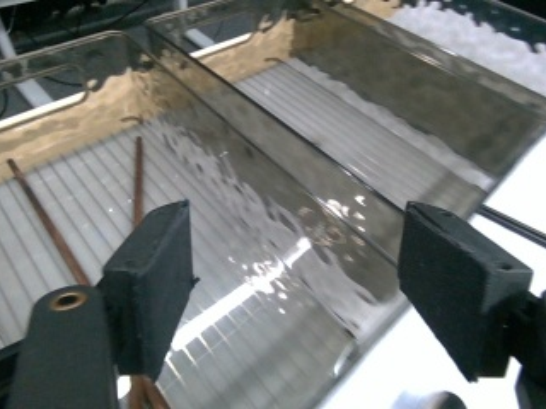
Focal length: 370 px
What distance separates the surface at (538, 126) from the camera? A rough figure will do.
=> 25 cm
Depth reading at the surface at (31, 247)? A rough figure will do.
=> 23 cm
For this image, is the camera closer to the surface at (476, 116) or not, when compared with the surface at (316, 123)? (Y/N)
=> Y
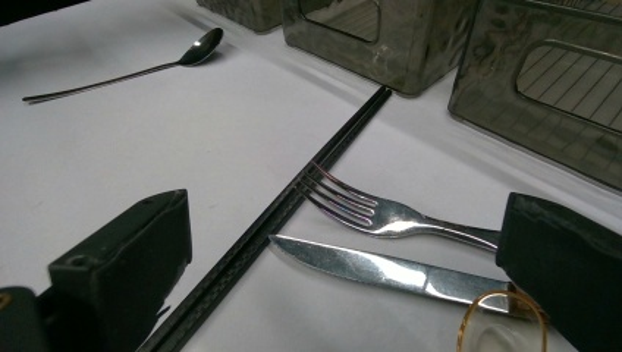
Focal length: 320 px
What distance separates the surface at (358, 41) from the camera? A rough figure will do.
=> 23 cm
Depth reading at the surface at (229, 22)? A rough figure will do.
=> 36 cm
For this image, is the camera closer to the surface at (367, 178) or not, when compared with the surface at (110, 81)? (Y/N)
=> Y
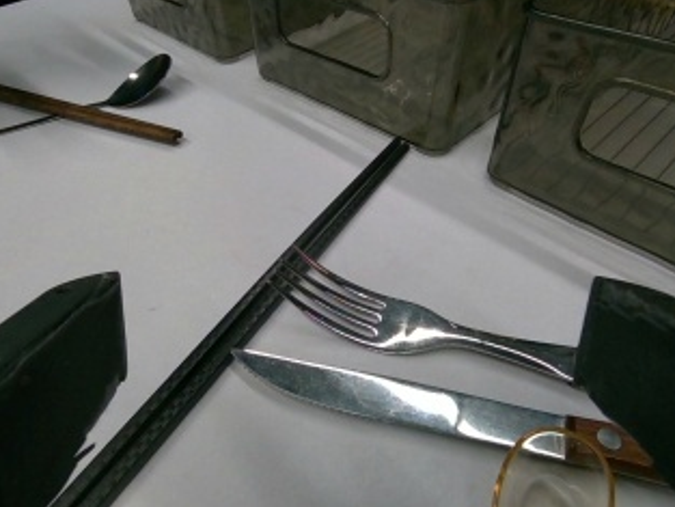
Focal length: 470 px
What distance separates the surface at (195, 350) from the camera? A rough figure will do.
=> 17 cm
Depth reading at the surface at (471, 100)? A rough figure will do.
=> 23 cm
For this image, is the camera closer to the surface at (417, 298) or not, when compared with the surface at (389, 152)? (Y/N)
=> Y
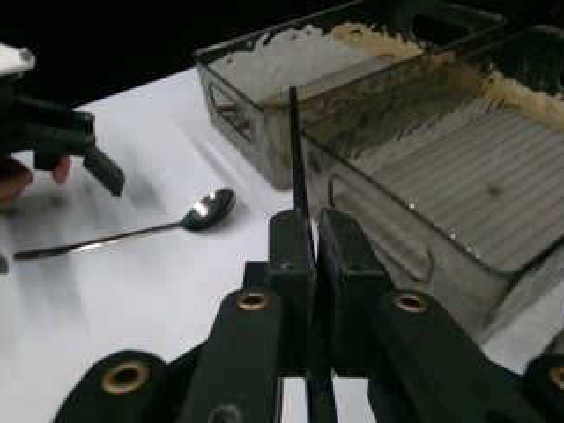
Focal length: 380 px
What distance separates the surface at (515, 152) from the camera? A rough figure will do.
=> 33 cm
Depth reading at the surface at (258, 78)? A rough figure will do.
=> 42 cm
For this image, is the camera closer to the surface at (134, 134) or not, when compared with the surface at (522, 341)? (Y/N)
=> N
